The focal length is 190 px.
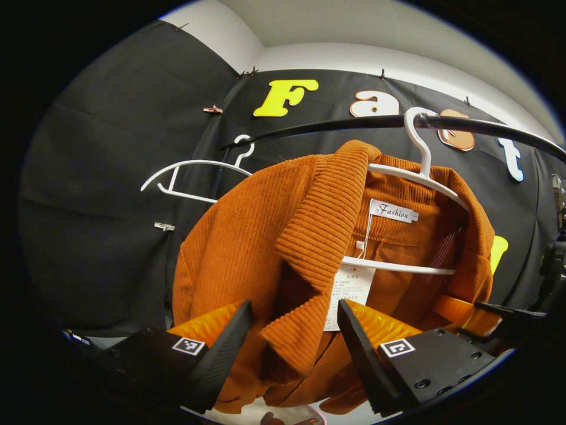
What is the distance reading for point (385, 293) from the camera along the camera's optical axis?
0.556 feet

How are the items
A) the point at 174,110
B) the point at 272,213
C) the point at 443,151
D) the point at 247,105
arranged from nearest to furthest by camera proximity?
the point at 272,213, the point at 443,151, the point at 174,110, the point at 247,105

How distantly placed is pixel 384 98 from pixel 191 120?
984 millimetres

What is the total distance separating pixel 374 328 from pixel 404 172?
0.151m

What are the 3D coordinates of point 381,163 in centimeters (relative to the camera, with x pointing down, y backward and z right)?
(-5.9, -17.2, 10.2)

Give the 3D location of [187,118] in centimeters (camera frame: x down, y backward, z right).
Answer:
(-56.4, -79.8, -51.8)

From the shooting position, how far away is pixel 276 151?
2.526ft

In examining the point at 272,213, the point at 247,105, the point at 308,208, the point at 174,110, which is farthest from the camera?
the point at 247,105

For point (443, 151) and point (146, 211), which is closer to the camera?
point (443, 151)

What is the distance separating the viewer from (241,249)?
0.142 metres

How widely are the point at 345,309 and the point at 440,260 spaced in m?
0.131

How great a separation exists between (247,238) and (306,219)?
0.054 meters

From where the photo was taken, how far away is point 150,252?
31.38 inches

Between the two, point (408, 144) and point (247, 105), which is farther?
point (247, 105)

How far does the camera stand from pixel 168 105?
0.661 m

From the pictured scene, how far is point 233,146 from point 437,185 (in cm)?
46.6

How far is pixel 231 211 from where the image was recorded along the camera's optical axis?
6.05 inches

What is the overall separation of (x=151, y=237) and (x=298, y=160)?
96.7 centimetres

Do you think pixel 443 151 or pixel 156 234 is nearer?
pixel 443 151

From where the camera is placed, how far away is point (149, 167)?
70.1cm

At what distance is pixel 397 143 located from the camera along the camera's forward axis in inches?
23.35

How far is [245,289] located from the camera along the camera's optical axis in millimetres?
134

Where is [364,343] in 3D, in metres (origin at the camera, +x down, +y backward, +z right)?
(0.079, -0.070, 0.042)
